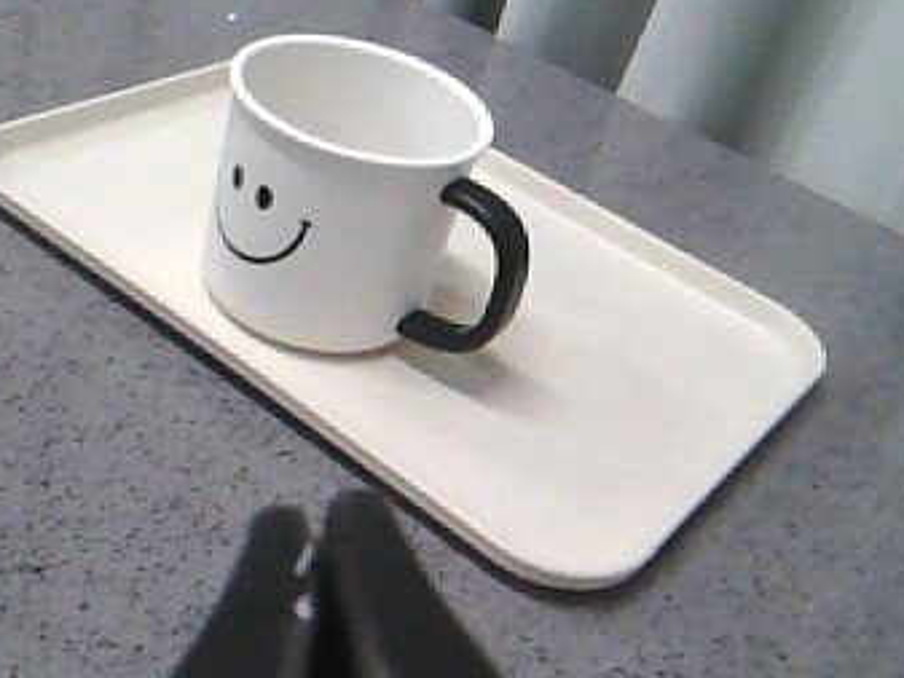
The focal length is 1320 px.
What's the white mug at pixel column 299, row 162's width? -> 0.11m
